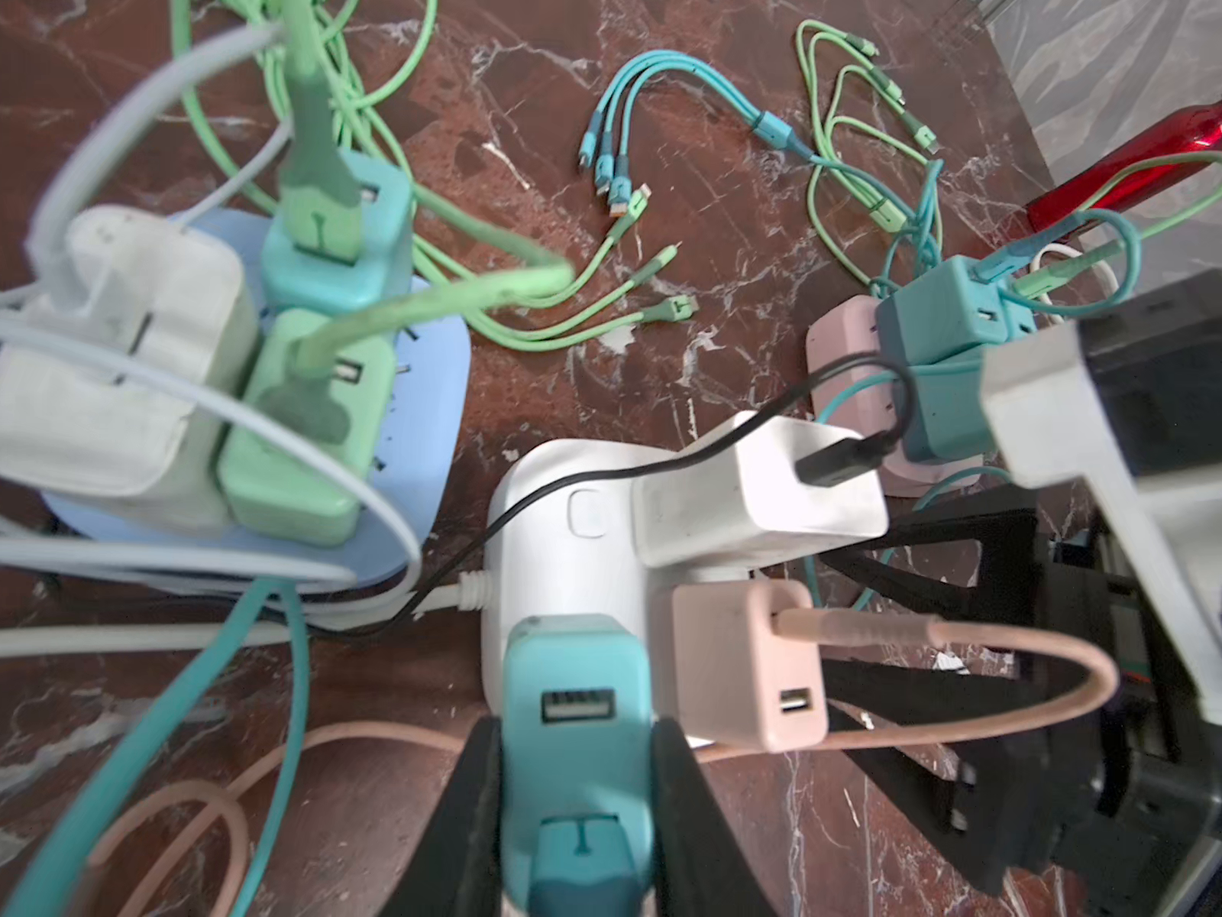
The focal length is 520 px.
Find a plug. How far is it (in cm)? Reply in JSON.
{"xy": [573, 675], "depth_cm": 8.7}
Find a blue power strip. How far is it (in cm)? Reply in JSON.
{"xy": [426, 413], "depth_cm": 16.3}
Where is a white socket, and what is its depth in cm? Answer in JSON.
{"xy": [552, 524], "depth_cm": 17.1}
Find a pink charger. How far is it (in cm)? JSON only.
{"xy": [735, 659], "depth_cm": 13.8}
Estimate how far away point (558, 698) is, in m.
0.087
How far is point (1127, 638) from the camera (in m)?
0.137
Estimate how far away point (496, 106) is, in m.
0.247
